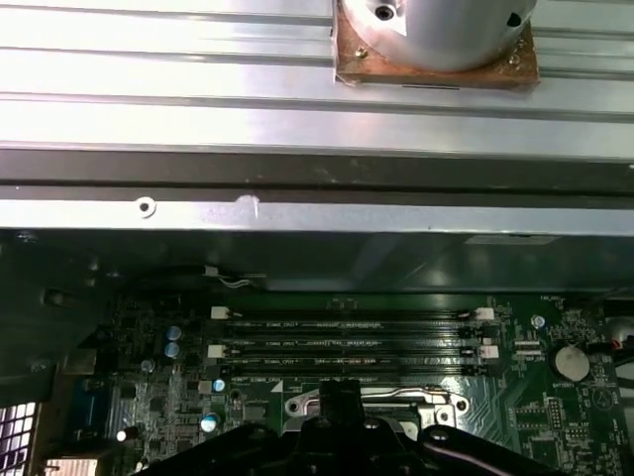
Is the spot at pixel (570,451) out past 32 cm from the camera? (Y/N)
N
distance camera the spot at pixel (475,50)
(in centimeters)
About 27.9 cm
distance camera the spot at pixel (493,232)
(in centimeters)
About 9.0 cm
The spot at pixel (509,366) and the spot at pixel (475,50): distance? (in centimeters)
About 21.6 cm
